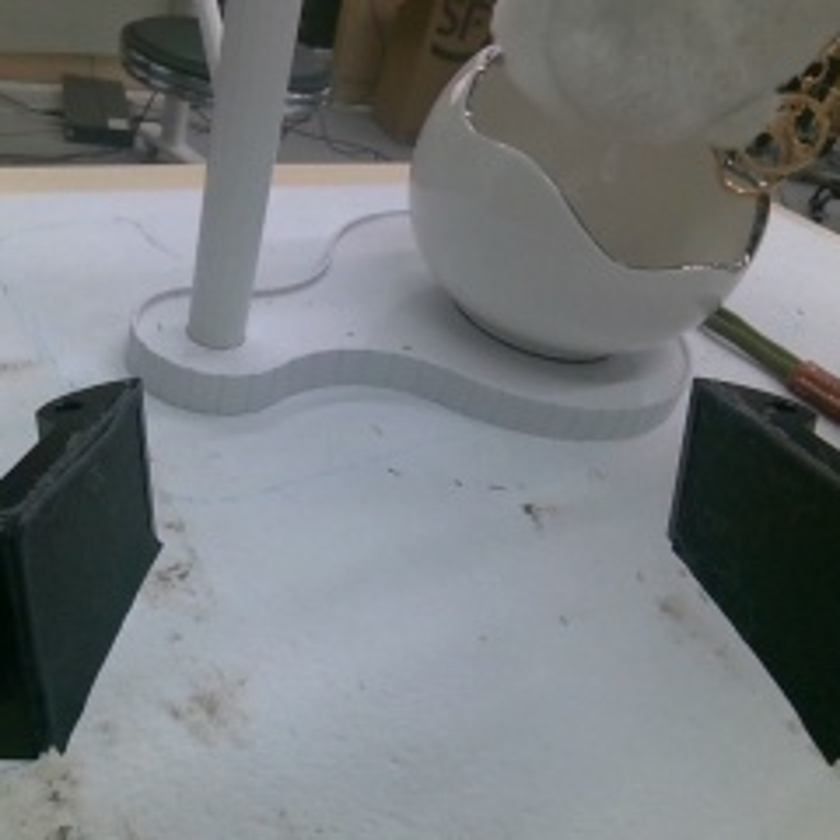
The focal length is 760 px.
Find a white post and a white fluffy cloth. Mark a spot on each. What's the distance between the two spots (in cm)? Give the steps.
White post: at (250, 78), depth ~ 21.5 cm
White fluffy cloth: at (659, 68), depth ~ 23.8 cm
Gap in the image plane ~ 12.7 cm
Depth gap = 23.8 - 21.5 = 2.3 cm
Straight-line distance = sqrt(gap in the image plane**2 + depth gap**2) = sqrt(12.7**2 + 2.3**2) = 12.9 cm
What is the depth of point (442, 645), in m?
0.20
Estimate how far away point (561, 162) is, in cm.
29.3
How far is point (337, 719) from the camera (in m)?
0.18
